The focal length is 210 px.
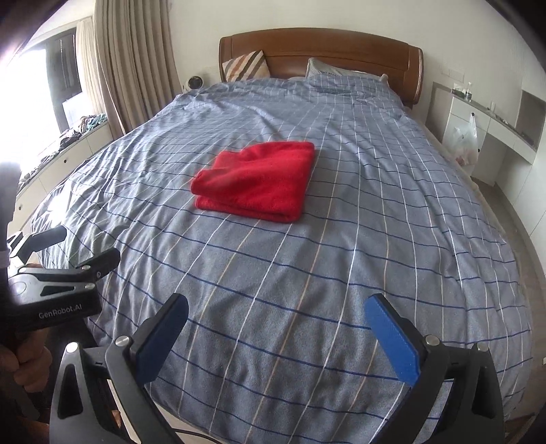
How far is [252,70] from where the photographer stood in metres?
1.397

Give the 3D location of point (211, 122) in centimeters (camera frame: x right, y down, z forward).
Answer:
(-25.7, -44.0, 72.0)

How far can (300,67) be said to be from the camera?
1.321m

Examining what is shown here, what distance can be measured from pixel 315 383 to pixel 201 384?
13.2 cm

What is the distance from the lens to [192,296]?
23.2 cm

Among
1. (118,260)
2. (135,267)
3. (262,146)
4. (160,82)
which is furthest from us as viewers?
(160,82)

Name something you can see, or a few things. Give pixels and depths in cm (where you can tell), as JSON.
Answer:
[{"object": "white plastic bag", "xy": [466, 142]}, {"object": "brown wooden headboard", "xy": [321, 48]}, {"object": "red cloth", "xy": [256, 179], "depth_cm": 32.5}, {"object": "big bed", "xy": [307, 273], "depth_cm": 24.8}, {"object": "striped pillow", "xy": [244, 67], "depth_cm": 137.9}]

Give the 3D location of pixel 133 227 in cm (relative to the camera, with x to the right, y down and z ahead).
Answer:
(-26.4, -1.2, 32.3)

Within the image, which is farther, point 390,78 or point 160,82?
point 160,82

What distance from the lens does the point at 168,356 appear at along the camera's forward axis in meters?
0.206

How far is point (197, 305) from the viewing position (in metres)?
0.226

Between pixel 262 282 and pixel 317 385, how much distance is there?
0.438 ft

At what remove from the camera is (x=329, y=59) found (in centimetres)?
120.8

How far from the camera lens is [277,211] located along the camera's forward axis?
302mm

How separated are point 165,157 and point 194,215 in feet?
1.030

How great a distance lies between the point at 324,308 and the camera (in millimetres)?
217

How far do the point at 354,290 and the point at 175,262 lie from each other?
0.777ft

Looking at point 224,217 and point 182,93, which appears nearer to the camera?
point 224,217
